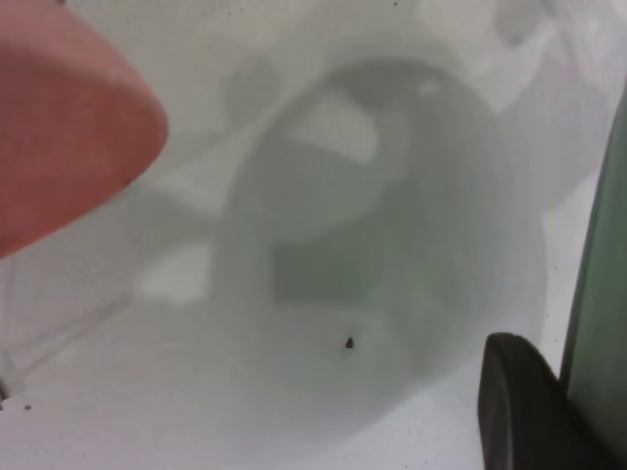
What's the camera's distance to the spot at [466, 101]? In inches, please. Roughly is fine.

approx. 12 in

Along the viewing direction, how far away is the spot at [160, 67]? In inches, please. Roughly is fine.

approx. 9 in

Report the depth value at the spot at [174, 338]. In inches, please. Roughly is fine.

approx. 9 in

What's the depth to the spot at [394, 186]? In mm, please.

approx. 278 mm

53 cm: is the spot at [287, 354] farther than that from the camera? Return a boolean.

false

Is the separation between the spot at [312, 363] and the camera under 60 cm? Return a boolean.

true

